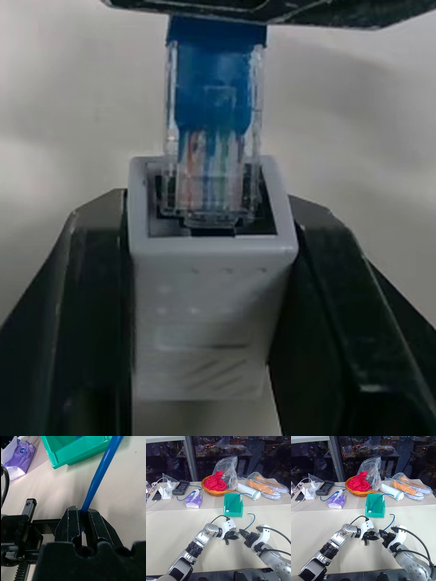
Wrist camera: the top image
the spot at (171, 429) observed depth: 3.8 inches
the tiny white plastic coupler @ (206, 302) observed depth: 3.2 inches
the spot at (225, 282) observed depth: 3.1 inches
